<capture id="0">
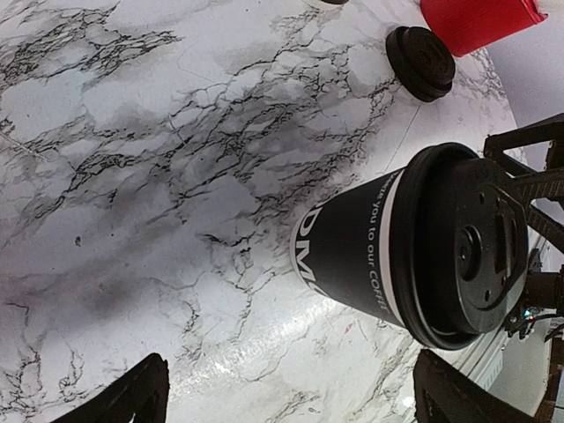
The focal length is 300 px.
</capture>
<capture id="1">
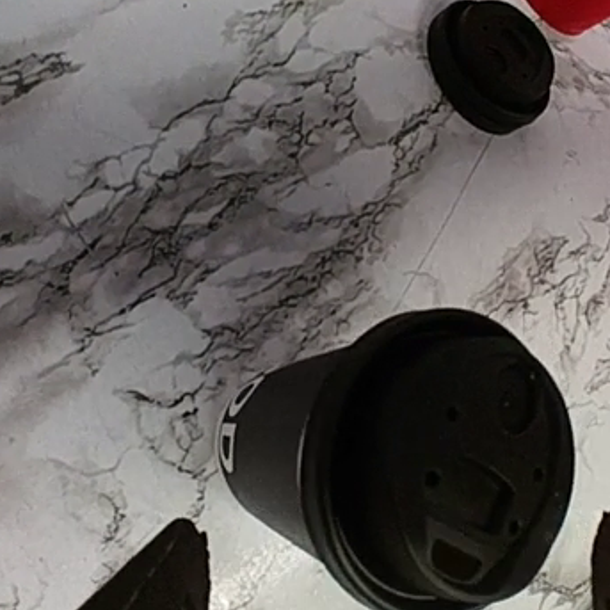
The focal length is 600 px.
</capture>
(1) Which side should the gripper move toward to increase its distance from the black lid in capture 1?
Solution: left
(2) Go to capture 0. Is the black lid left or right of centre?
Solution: right
